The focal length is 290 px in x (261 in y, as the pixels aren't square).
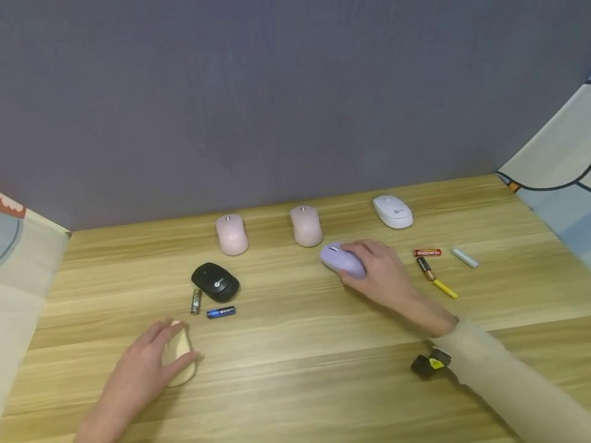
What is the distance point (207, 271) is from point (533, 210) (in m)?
0.693

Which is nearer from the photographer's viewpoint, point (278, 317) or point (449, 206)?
point (278, 317)

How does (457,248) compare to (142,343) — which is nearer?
(142,343)

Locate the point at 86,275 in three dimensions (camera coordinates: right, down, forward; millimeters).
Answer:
(-410, 118, 536)

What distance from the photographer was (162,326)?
1.423ft

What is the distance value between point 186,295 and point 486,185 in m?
0.717

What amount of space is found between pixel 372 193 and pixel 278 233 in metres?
0.252

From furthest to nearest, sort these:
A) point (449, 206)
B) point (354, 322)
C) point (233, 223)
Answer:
point (449, 206), point (233, 223), point (354, 322)

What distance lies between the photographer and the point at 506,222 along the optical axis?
628 mm

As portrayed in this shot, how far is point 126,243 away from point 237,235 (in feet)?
0.815

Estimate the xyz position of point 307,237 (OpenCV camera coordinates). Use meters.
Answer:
(0.023, 0.035, 0.585)

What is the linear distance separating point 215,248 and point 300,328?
253mm

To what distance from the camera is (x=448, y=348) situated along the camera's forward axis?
390 mm

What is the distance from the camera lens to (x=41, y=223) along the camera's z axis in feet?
1.802

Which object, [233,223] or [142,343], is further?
[233,223]

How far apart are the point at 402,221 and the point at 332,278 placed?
201 millimetres

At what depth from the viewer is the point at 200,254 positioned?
58.3 cm

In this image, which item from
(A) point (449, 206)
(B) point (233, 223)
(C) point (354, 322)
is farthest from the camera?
(A) point (449, 206)

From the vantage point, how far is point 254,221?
25.17 inches

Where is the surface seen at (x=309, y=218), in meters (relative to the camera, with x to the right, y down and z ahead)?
(0.028, -0.006, 0.604)

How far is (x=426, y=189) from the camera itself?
0.705m

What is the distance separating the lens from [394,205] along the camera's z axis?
2.035 feet

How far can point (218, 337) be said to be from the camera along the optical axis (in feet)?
1.544
